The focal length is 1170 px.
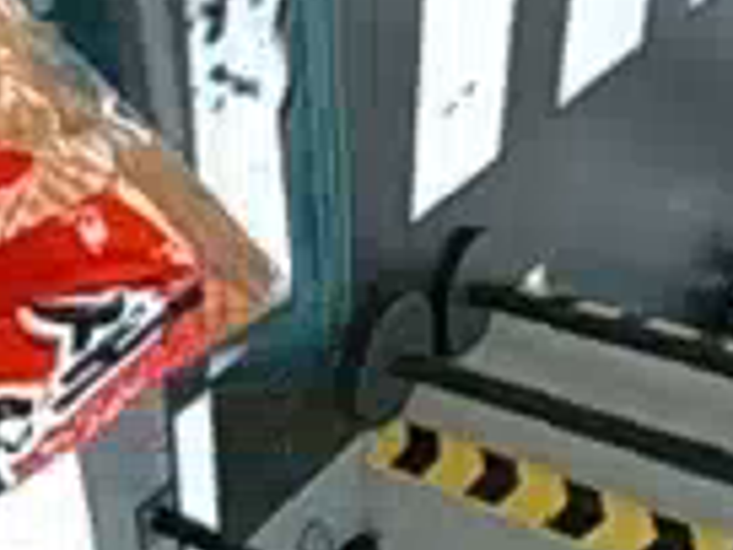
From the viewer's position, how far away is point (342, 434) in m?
2.60

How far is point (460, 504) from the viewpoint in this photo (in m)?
2.68

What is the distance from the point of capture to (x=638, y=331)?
276.8cm

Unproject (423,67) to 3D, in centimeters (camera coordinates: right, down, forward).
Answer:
(9.9, -41.0, 245.9)

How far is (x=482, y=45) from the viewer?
8.797ft

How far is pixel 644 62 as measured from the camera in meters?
3.68

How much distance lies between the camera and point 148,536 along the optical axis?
2.03 meters

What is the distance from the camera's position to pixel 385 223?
2.52 metres

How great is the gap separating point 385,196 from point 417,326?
34.4 centimetres

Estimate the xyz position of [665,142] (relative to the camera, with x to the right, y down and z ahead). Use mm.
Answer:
(938, -415, 4109)

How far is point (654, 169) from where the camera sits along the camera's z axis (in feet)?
13.42

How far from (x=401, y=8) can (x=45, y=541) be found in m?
1.87

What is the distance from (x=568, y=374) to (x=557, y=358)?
0.06 metres

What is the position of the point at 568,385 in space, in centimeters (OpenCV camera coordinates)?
(49.5, 28.7, 309.9)

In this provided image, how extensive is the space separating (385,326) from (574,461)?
20.21 inches

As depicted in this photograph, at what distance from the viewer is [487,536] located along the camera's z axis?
267.3 cm
